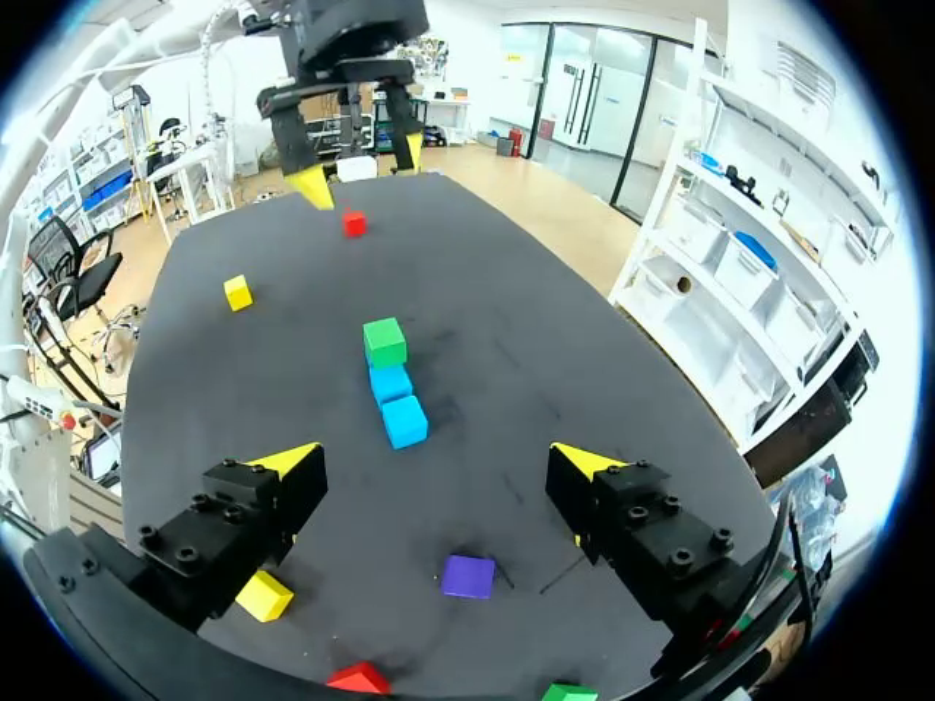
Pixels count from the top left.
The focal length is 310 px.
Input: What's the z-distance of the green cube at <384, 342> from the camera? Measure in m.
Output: 0.252 metres.
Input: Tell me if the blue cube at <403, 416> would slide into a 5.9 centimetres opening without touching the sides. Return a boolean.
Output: True
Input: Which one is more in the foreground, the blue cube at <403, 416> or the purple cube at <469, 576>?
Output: The purple cube.
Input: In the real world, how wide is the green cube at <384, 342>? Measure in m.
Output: 0.033 metres.
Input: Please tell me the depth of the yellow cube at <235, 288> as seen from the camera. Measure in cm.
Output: 32.1 centimetres.
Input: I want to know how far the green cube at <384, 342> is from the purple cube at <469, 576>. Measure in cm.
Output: 19.1 centimetres.
